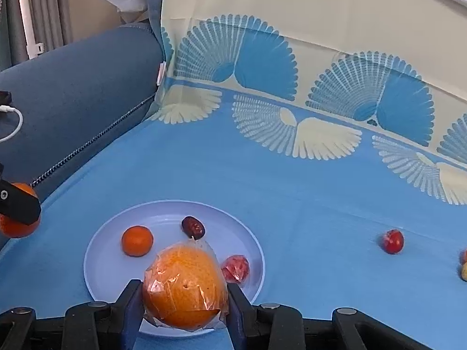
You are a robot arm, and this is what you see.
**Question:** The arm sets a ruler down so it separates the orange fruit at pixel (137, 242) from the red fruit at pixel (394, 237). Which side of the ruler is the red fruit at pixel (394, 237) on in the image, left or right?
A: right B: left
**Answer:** A

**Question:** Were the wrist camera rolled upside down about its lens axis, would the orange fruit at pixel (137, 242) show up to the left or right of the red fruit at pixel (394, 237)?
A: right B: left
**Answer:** A

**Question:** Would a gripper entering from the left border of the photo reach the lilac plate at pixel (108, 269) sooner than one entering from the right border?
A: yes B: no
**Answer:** A

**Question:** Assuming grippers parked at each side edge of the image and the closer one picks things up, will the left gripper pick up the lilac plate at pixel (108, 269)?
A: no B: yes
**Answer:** B

